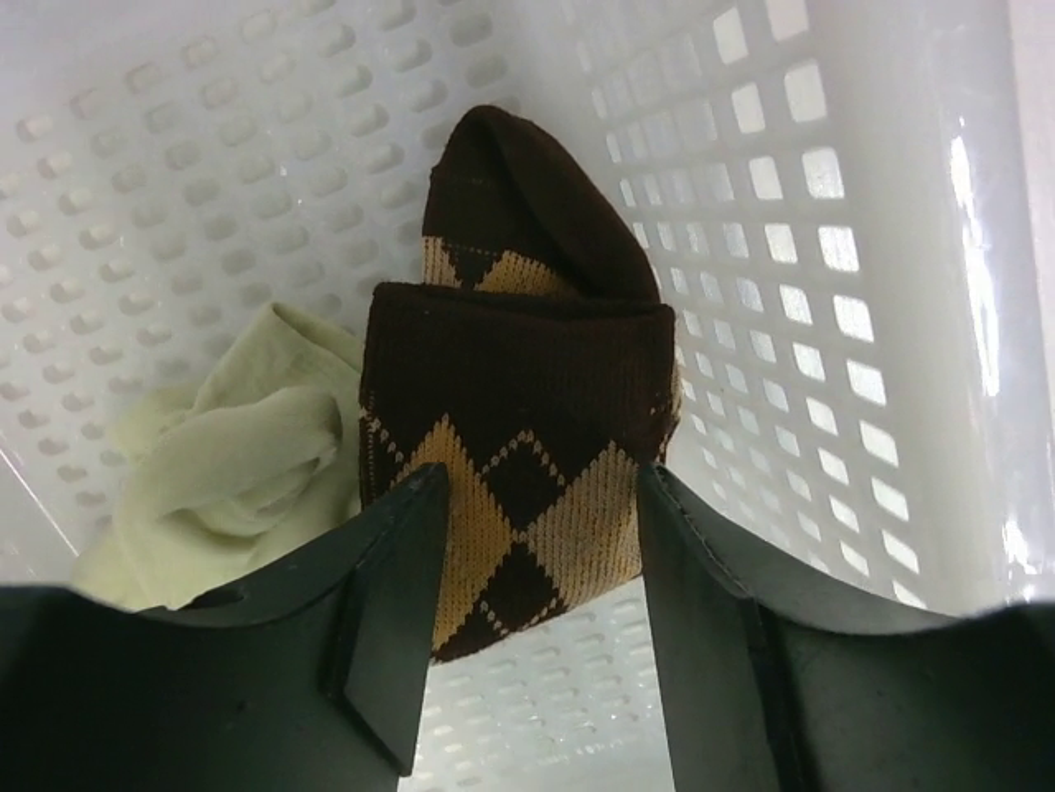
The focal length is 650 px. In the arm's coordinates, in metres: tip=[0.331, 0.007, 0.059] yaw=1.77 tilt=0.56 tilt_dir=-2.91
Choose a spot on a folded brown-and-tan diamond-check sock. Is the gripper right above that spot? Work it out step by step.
Folded brown-and-tan diamond-check sock: pixel (521, 380)
Spot straight below the gripper: (539, 480)
Offset right in the picture ≈ -0.004 m
Offset up in the picture ≈ 0.024 m
Picture right, in the arm's axes = (cos(yaw), sin(yaw)) = (cos(1.77), sin(1.77)) = (-0.198, 0.980)
Picture up, in the arm's axes = (-sin(yaw), cos(yaw)) = (-0.980, -0.198)
Move = offset right × picture right + offset up × picture up = -0.004 × (-0.198, 0.980) + 0.024 × (-0.980, -0.198) = (-0.023, -0.009) m
Target = tip + move = (0.331, 0.007) + (-0.023, -0.009) = (0.308, -0.002) m
Distance to move = √((-0.023)² + (-0.009)²) = 0.025 m
Lined up (within 0.02 m)? 0.025 ≥ 0.02, so no
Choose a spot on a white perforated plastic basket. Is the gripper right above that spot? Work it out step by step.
White perforated plastic basket: pixel (246, 165)
Spot straight below the gripper: (539, 480)
Offset right in the picture ≈ -0.077 m
Offset up in the picture ≈ 0.071 m
Picture right, in the arm's axes = (cos(yaw), sin(yaw)) = (cos(1.77), sin(1.77)) = (-0.198, 0.980)
Picture up, in the arm's axes = (-sin(yaw), cos(yaw)) = (-0.980, -0.198)
Move = offset right × picture right + offset up × picture up = -0.077 × (-0.198, 0.980) + 0.071 × (-0.980, -0.198) = (-0.054, -0.090) m
Target = tip + move = (0.331, 0.007) + (-0.054, -0.090) = (0.277, -0.083) m
Distance to move = √((-0.054)² + (-0.090)²) = 0.105 m
Lined up (within 0.02 m)? 0.105 ≥ 0.02, so no
